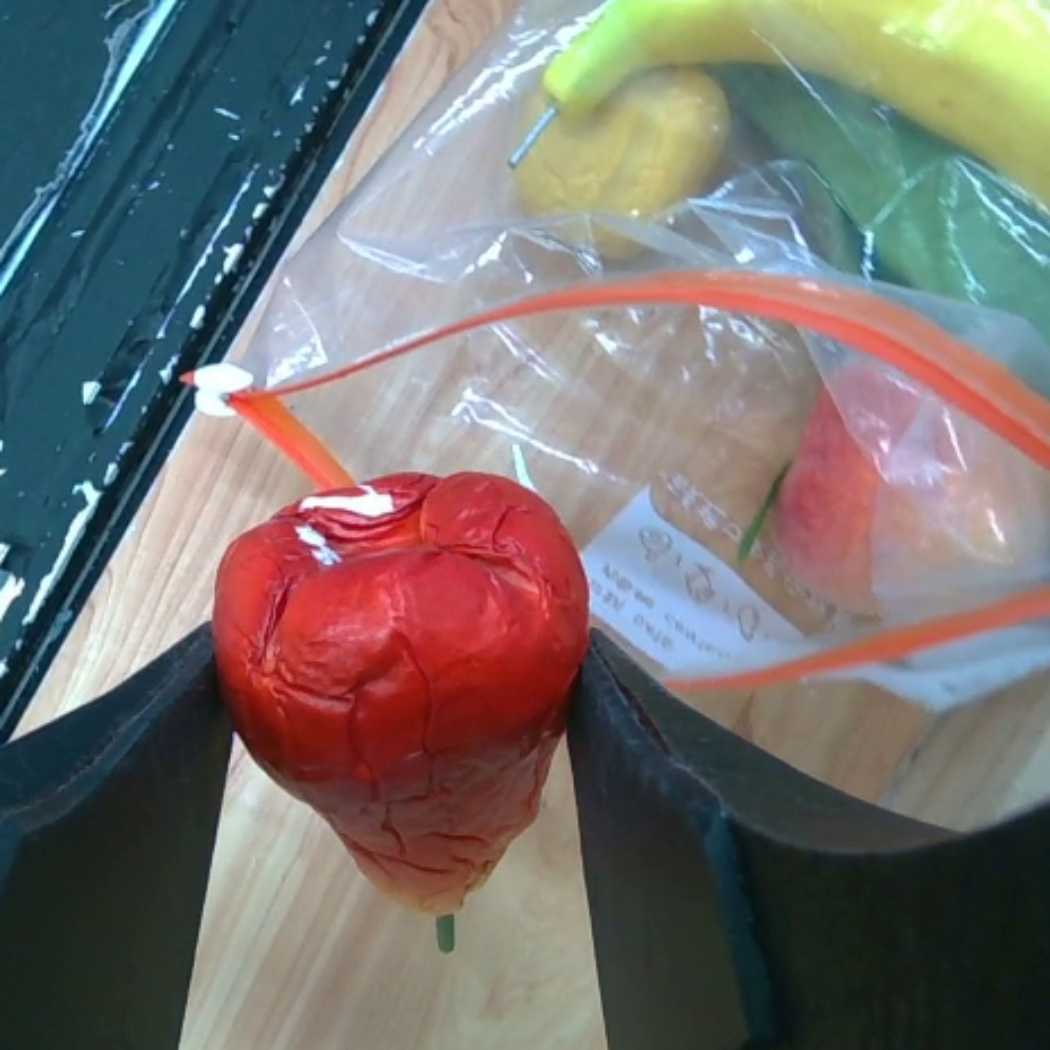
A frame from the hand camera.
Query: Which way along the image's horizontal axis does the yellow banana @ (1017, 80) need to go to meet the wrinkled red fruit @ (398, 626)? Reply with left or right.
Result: Left.
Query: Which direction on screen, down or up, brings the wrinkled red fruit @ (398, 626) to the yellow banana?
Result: Up.
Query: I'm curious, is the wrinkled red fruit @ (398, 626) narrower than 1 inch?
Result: No.
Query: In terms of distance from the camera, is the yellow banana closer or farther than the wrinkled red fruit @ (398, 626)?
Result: Farther.
